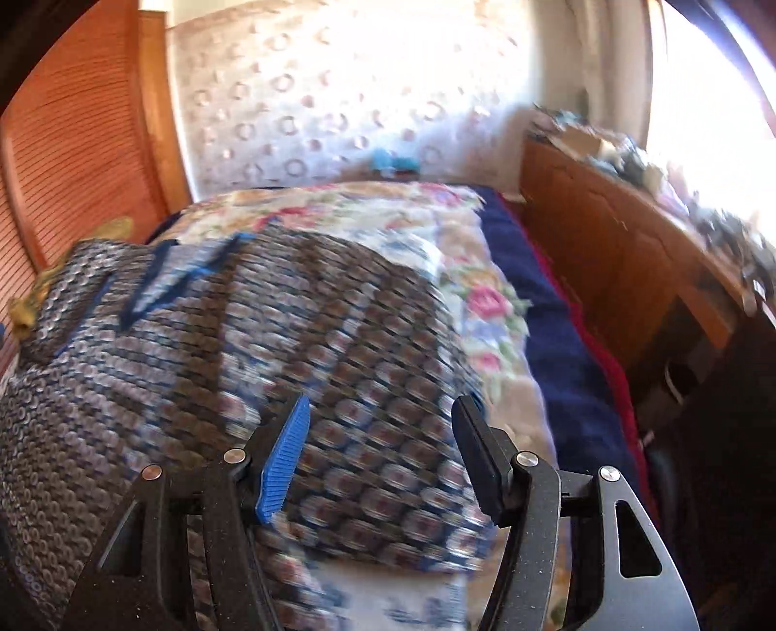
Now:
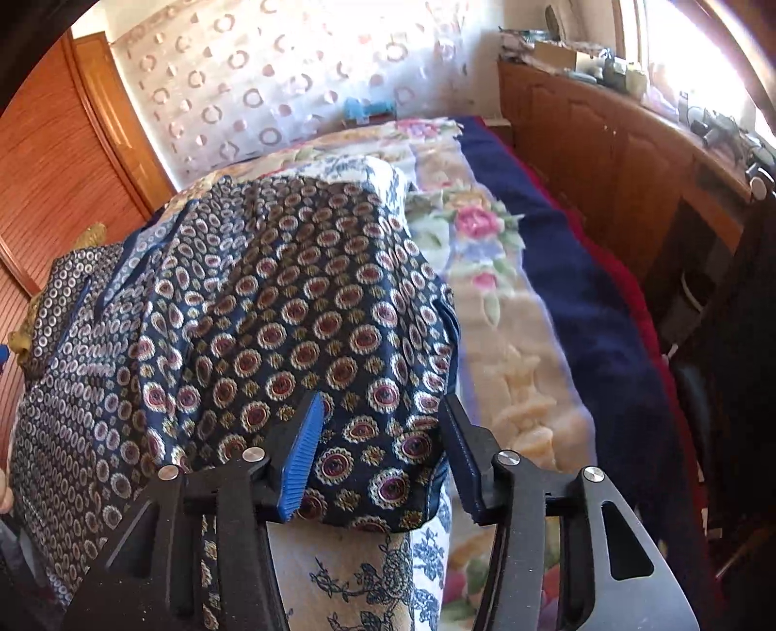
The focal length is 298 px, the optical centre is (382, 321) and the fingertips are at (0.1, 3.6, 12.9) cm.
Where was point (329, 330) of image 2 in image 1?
[409, 418]
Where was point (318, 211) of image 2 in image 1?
[383, 292]
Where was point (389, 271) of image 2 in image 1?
[449, 366]
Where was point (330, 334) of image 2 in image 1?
[411, 421]
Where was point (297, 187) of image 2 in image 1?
[358, 257]
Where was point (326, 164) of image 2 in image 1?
[380, 235]
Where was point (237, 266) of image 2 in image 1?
[307, 331]
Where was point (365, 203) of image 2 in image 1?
[426, 294]
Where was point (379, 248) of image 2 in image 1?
[441, 344]
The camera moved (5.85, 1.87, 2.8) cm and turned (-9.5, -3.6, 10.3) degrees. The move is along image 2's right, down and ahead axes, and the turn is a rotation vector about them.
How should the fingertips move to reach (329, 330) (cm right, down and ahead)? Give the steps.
Match in image 1: (409, 418)
Lens distortion: small
Corrected for the turn = (409, 418) rotated by (9.5, 3.6, -10.3) degrees = (439, 359)
Disparity in x = 439 − 329 = 110 px
Pixels from centre = 439 − 382 = 57 px
Depth = (focal length × move right − pixels from centre × move ahead) ÷ disparity = (298 × 5.85 − 57 × 2.8) ÷ 110 = (1743.3 − 159.6) ÷ 110 = 1583.7 ÷ 110 = 14.4 cm
Right of the camera = (x − centre x) × depth ÷ focal length = (329 − 382) × 14.4 ÷ 298 = -2.6 cm
Down from the camera = (y − centre y) × depth ÷ focal length = (330 − 321) × 14.4 ÷ 298 = 0.4 cm
From the fingertips = (right, down, depth) − fingertips = (-2.6, 0.4, 14.4) − (0.1, 3.6, 12.9) = (-2.7, -3.2, 1.5) cm
Between the fingers? no
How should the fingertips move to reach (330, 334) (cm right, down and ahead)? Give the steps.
Match in image 1: (411, 421)
Lens distortion: small
Corrected for the turn = (411, 421) rotated by (9.5, 3.6, -10.3) degrees = (441, 361)
Disparity in x = 441 − 330 = 111 px
Pixels from centre = 441 − 382 = 59 px
Depth = (focal length × move right − pixels from centre × move ahead) ÷ disparity = (298 × 5.85 − 59 × 2.8) ÷ 111 = (1743.3 − 165.2) ÷ 111 = 1578.1 ÷ 111 = 14.2 cm
Right of the camera = (x − centre x) × depth ÷ focal length = (330 − 382) × 14.2 ÷ 298 = -2.5 cm
Down from the camera = (y − centre y) × depth ÷ focal length = (334 − 321) × 14.2 ÷ 298 = 0.6 cm
From the fingertips = (right, down, depth) − fingertips = (-2.5, 0.6, 14.2) − (0.1, 3.6, 12.9) = (-2.6, -3.0, 1.3) cm
Between the fingers? no
